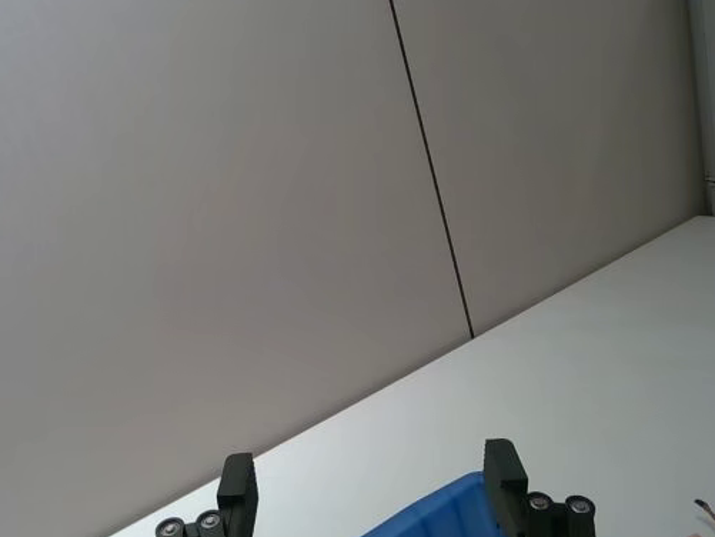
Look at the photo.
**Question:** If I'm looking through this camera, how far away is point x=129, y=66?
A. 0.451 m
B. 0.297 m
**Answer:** A

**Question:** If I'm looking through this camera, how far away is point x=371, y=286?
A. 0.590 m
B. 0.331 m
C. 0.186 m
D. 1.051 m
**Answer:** A

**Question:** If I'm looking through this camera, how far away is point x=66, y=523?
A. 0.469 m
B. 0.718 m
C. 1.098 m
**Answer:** A

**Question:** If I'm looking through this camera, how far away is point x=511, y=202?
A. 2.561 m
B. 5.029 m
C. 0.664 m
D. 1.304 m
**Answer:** C

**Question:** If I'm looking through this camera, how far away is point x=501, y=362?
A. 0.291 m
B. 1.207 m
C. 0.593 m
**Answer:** C

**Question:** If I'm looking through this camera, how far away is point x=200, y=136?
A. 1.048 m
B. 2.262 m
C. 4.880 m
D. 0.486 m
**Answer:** D

